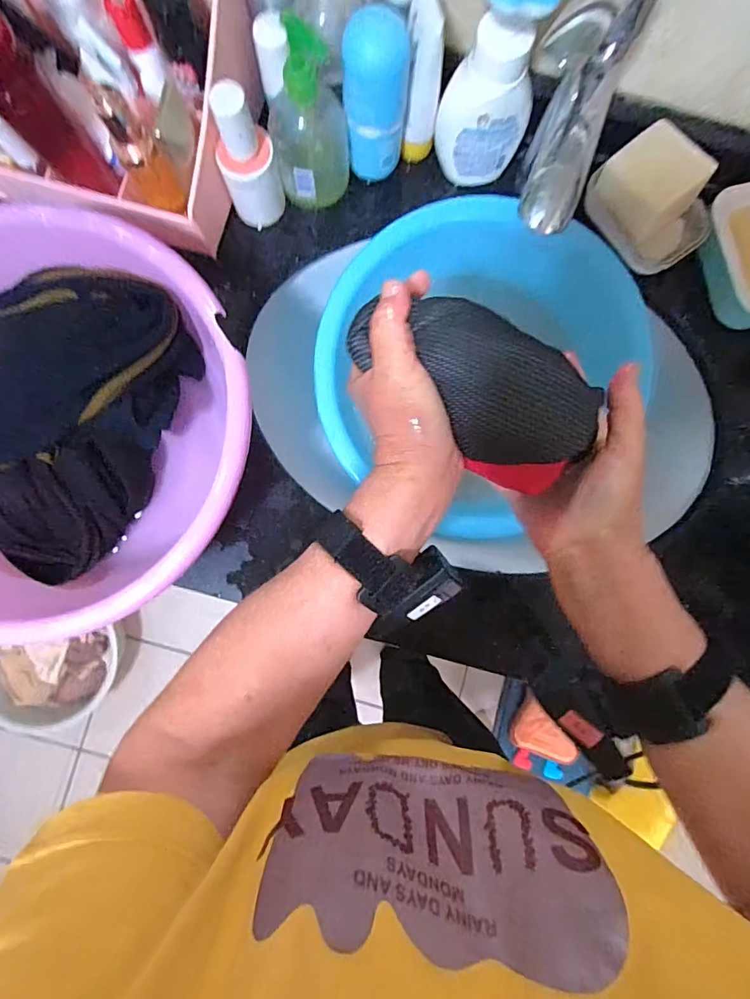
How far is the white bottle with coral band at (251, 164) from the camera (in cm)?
42.2
